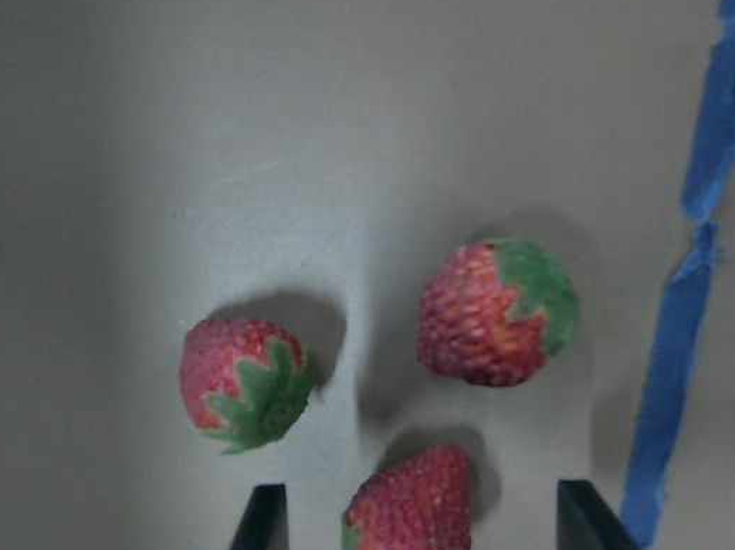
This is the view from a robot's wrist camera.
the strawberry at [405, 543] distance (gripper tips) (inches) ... 0.4
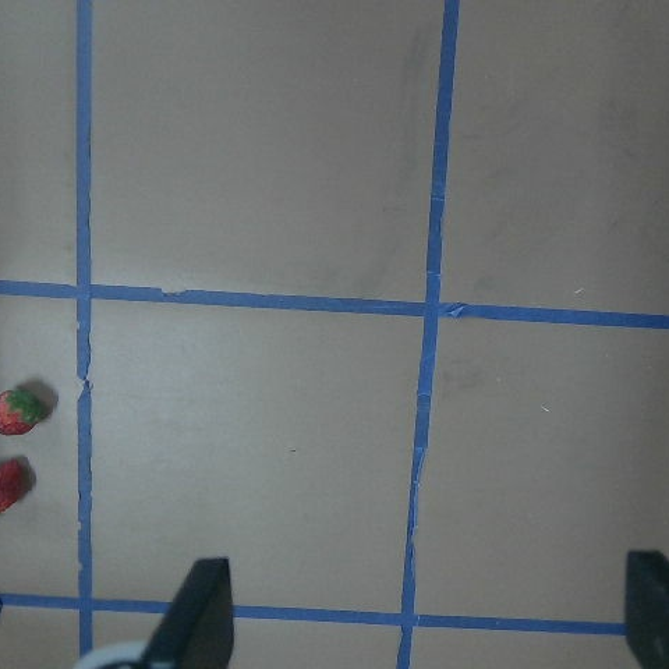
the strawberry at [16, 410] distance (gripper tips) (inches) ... 14.8
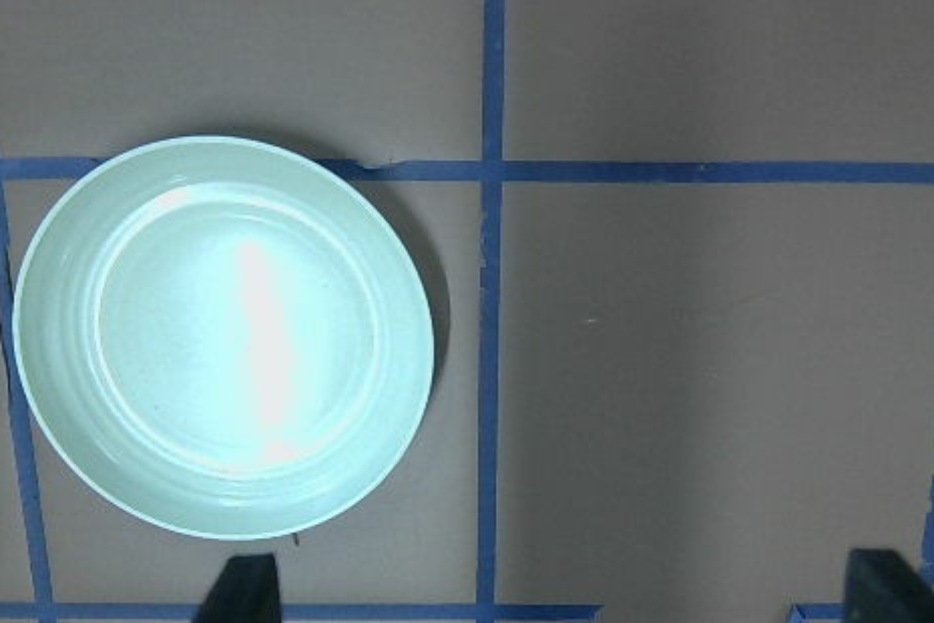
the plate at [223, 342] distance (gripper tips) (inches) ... 13.4
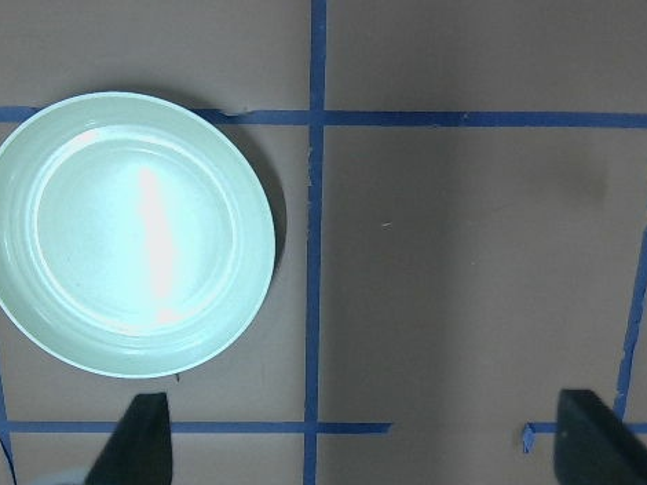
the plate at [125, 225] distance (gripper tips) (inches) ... 12.8
